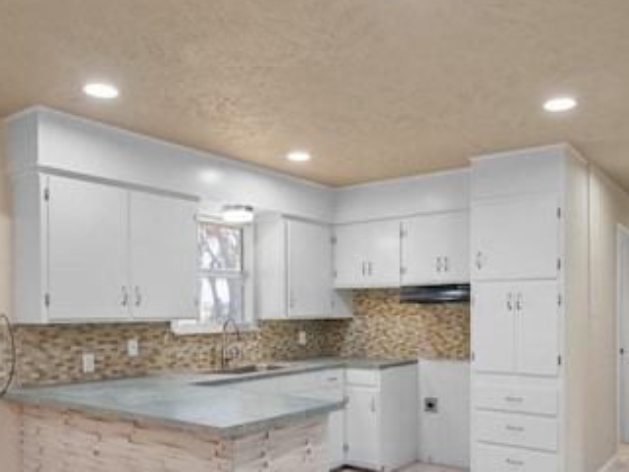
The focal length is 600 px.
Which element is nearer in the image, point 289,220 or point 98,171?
point 98,171

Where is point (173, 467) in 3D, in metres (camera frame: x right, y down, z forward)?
(-0.61, 1.01, 2.54)

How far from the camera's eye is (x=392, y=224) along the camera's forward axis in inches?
199

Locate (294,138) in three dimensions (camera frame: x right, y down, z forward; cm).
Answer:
(-12, -61, 387)

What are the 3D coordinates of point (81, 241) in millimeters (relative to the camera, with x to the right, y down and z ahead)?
(-1322, 46, 3470)

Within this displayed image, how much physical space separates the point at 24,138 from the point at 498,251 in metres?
3.01

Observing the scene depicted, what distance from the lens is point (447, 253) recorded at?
4.74 meters

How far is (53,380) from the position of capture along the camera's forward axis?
3.56m

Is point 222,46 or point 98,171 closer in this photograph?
point 222,46

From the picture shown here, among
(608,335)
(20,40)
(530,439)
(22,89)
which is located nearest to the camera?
(20,40)

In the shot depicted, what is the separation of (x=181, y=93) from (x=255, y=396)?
5.15ft

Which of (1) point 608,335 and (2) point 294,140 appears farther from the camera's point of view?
(1) point 608,335

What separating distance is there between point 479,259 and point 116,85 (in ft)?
8.53

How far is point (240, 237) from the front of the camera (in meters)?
5.12

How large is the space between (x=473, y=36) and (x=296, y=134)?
1556 mm

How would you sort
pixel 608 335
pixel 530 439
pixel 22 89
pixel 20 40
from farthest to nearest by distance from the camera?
pixel 608 335
pixel 530 439
pixel 22 89
pixel 20 40

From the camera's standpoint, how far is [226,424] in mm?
2293

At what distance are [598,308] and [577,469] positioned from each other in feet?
4.17

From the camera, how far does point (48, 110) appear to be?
3.33 meters

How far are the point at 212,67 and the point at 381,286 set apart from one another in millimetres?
2899

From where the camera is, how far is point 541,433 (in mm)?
3819

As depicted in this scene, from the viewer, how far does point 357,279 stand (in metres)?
5.22

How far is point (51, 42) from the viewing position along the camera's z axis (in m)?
2.52
